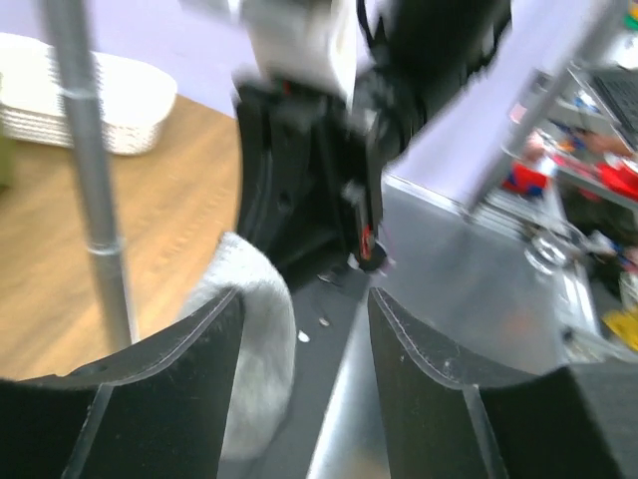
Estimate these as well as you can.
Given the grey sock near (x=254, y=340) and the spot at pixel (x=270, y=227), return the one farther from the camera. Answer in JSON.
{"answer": "spot at pixel (x=270, y=227)"}

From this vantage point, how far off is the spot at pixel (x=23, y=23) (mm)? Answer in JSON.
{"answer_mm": 821}

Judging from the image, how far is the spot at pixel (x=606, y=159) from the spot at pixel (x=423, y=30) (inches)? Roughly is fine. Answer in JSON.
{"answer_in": 60}

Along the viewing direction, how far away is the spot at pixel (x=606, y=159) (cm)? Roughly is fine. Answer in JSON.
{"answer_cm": 136}

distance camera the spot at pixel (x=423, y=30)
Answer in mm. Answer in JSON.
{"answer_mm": 189}

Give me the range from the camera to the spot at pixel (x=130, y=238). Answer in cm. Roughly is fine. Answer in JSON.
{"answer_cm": 62}

